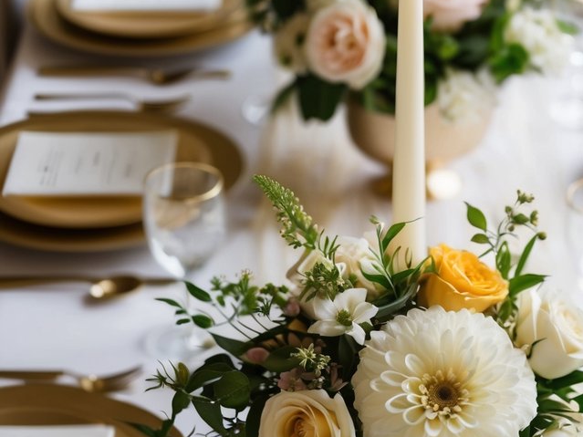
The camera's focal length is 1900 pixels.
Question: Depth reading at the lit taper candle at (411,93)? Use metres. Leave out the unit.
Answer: 1.36

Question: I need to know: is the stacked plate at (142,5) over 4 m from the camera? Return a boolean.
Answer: False

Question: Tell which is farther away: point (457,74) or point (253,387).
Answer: point (457,74)

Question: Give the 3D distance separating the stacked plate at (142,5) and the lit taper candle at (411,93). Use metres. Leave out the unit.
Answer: 0.94

